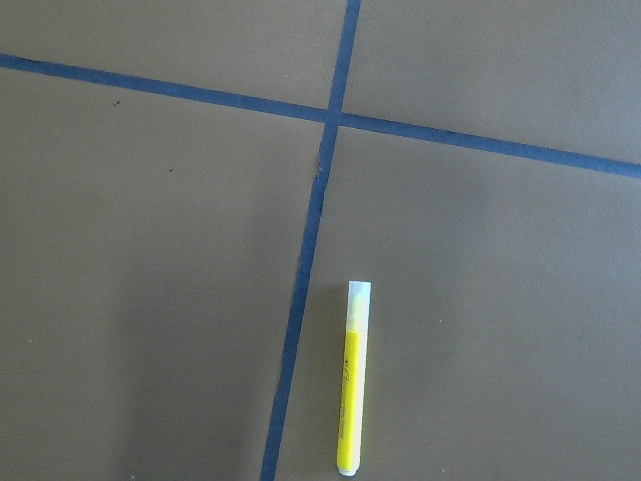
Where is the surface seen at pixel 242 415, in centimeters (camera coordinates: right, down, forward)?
(-5.6, 12.6, 33.1)

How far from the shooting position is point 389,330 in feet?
1.10

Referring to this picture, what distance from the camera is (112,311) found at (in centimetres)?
33.5

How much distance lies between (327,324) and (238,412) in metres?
0.09

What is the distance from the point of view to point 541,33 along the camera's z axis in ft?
1.16

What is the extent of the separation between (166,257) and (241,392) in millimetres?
112

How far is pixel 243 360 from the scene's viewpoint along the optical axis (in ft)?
1.10

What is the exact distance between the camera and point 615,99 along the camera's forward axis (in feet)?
1.15

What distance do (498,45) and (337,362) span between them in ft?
0.88

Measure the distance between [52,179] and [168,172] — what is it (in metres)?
0.09

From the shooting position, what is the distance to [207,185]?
0.34m

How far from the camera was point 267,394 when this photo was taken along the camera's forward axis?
333 mm

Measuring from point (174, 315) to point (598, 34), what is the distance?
38.4cm

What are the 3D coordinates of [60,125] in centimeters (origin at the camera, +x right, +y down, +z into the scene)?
(-19.4, -8.4, 34.4)

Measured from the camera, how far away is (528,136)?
0.35 meters

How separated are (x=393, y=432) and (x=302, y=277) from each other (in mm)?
128

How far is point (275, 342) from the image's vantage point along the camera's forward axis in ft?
1.10

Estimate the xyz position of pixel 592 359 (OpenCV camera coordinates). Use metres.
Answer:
(0.198, 0.088, 0.337)
